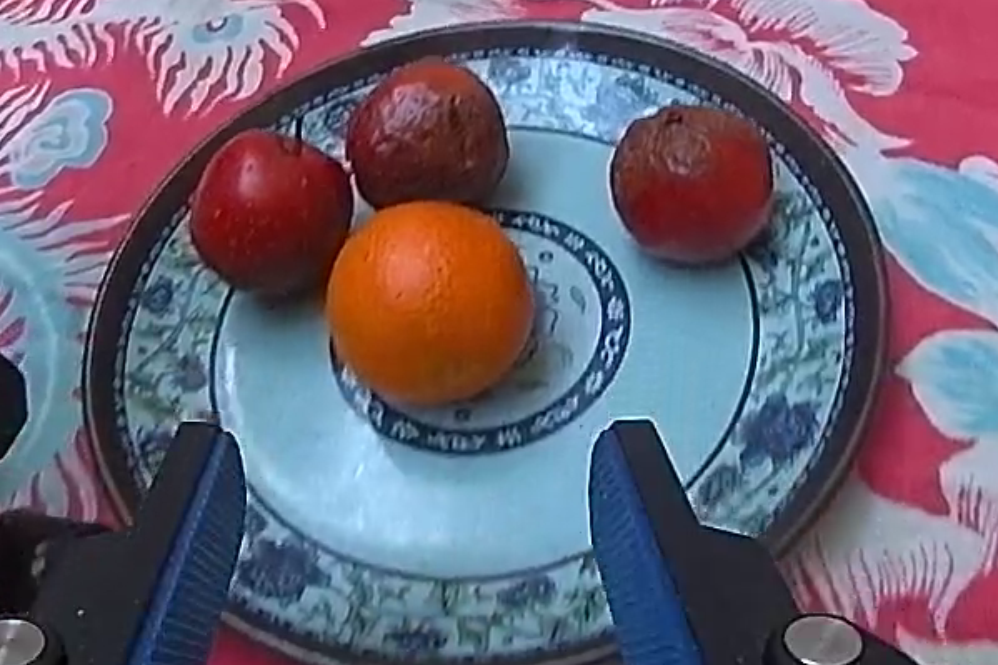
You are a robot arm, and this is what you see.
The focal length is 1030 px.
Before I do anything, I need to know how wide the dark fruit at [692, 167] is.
Probably around 29 mm.
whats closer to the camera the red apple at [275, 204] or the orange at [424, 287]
Going with the orange.
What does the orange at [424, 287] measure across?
That'd be about 34 mm.
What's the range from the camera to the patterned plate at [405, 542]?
Estimated at 163 mm.
